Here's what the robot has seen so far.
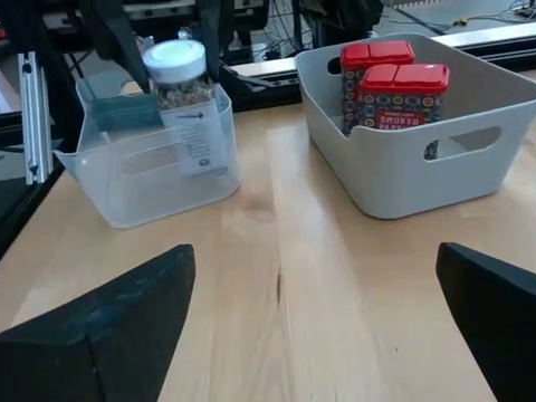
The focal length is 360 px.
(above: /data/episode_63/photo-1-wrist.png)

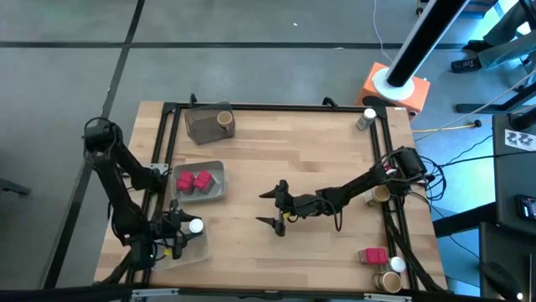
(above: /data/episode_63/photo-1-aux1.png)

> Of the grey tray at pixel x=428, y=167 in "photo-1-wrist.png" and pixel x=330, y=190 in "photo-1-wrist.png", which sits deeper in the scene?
pixel x=330, y=190 in "photo-1-wrist.png"
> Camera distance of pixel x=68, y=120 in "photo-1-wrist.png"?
0.442 m
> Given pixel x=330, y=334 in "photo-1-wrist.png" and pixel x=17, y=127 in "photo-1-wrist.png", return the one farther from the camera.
pixel x=17, y=127 in "photo-1-wrist.png"
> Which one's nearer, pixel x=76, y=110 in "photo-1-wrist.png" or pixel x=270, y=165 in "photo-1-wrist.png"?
pixel x=270, y=165 in "photo-1-wrist.png"
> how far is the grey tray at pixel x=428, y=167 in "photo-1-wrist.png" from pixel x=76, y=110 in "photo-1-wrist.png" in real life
0.399 m
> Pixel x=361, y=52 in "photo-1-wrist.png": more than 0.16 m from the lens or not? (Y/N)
Y
